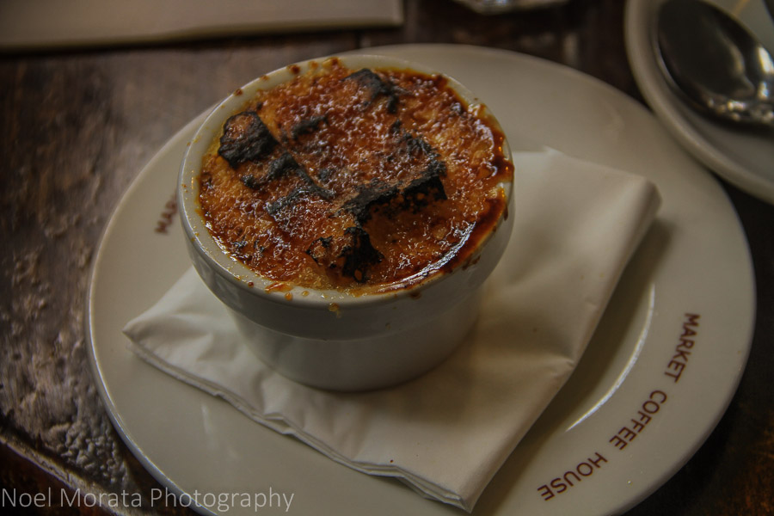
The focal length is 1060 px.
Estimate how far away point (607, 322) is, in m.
0.323
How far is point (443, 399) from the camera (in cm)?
30.6
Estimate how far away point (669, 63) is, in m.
0.385
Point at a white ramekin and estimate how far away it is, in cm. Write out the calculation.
Pixel: (338, 316)
Edges: (181, 174), (444, 357)
Apparent span = √((444 - 181)² + (357 - 174)²) = 320 px
Physical span ≈ 8.8 cm
Distance = focal length × physical span / apparent span = 1060 × 8.8 / 320 = 29.1 cm
